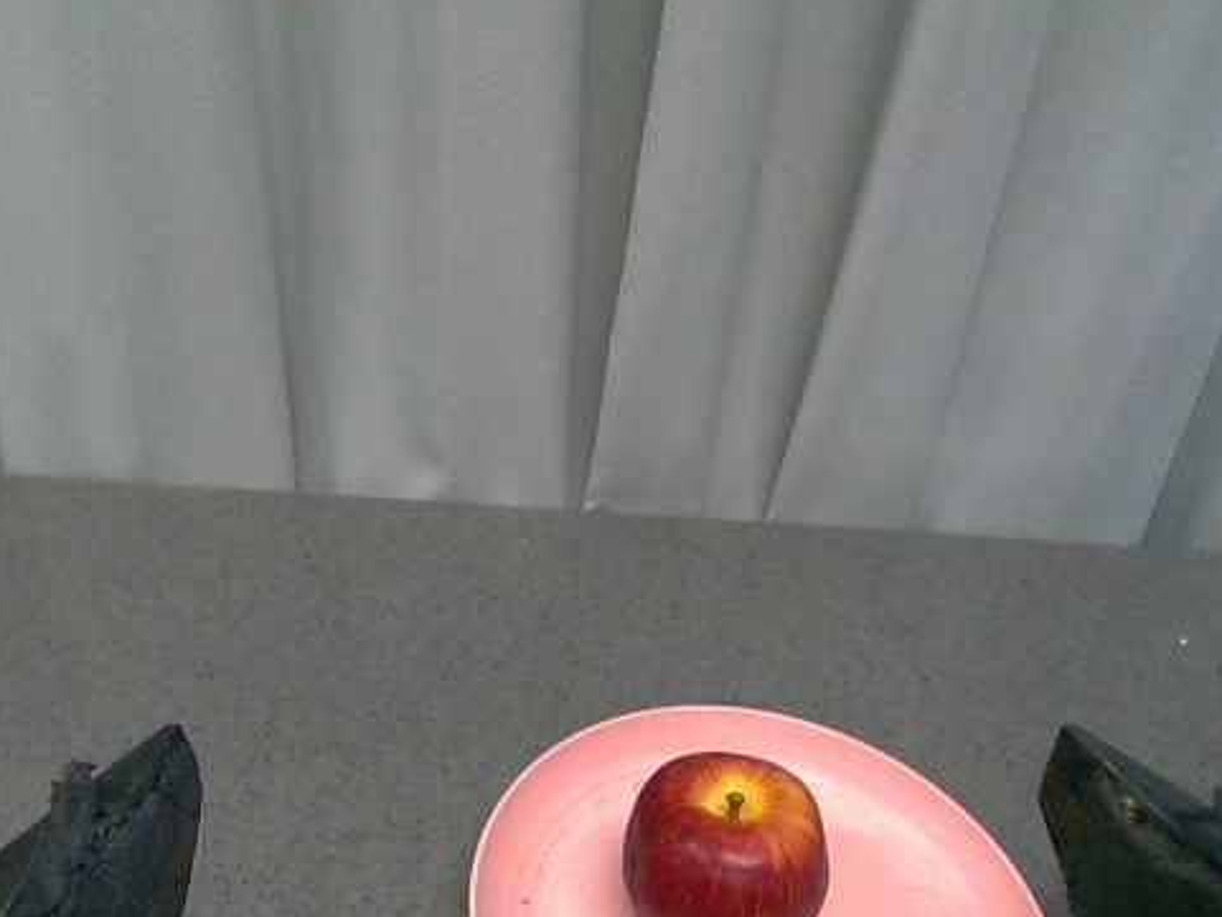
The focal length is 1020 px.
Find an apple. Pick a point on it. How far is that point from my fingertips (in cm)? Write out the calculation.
Where the fingertips would meet: at (619, 758), depth ≈ 10.2 cm
Apple: at (725, 862), depth ≈ 35.3 cm
Forward = object depth − fingertip depth = 35.3 − 10.2 = 25.1 cm
Right of the fingertips ≈ 6.3 cm
Down from the fingertips ≈ 8.2 cm
Total distance = √(forward² + right² + down²) = √(25.1² + 6.3² + 8.2²) = 27.1 cm
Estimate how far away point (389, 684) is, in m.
0.540
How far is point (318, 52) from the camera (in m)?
0.560
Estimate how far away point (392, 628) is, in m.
0.581
